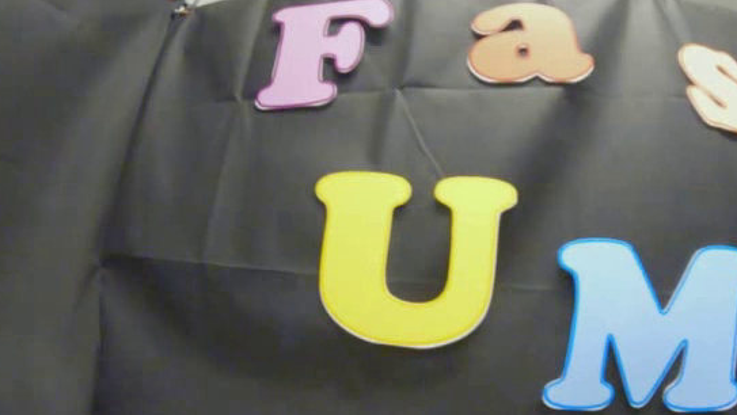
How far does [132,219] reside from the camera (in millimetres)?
861

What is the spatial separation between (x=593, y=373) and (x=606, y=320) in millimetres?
99

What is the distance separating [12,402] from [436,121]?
1047 millimetres

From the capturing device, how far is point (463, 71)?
0.83 meters

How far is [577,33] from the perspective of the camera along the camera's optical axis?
2.549ft

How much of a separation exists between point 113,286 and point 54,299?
5.79 inches

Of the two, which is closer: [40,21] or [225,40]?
[40,21]

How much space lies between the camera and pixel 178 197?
0.86 m

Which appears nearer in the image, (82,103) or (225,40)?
(82,103)

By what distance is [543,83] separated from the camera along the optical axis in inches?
30.52

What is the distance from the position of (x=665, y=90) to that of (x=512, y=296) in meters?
0.56

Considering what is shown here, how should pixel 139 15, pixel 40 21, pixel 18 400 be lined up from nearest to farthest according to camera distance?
pixel 18 400 → pixel 40 21 → pixel 139 15

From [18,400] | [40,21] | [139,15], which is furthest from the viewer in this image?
[139,15]

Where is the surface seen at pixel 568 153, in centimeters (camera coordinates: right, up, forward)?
(35.5, 11.8, 71.6)

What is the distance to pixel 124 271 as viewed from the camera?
2.719ft

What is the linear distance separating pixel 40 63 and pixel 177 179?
0.44 m

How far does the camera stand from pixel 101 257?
0.83m

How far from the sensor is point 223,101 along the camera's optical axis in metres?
0.93

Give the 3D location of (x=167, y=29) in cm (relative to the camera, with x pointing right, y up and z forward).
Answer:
(-54.8, 59.8, 104.3)

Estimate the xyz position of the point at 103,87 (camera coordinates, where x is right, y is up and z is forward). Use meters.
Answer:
(-0.603, 0.344, 0.844)

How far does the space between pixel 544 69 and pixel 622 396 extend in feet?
2.27

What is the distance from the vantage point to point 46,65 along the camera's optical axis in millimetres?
681
